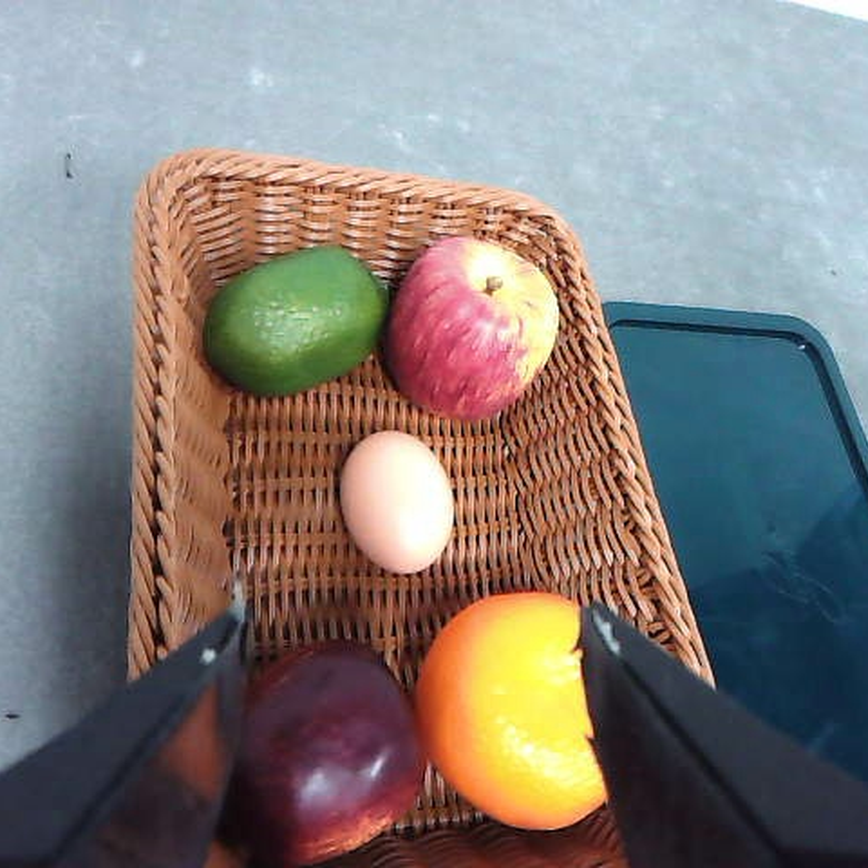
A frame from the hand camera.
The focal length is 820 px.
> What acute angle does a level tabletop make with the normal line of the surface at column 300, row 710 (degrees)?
About 69°
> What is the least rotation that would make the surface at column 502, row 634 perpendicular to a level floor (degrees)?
About 61°
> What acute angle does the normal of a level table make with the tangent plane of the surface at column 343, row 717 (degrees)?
About 87°
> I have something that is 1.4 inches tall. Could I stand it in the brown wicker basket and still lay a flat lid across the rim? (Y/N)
Y
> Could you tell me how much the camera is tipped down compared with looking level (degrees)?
About 56°
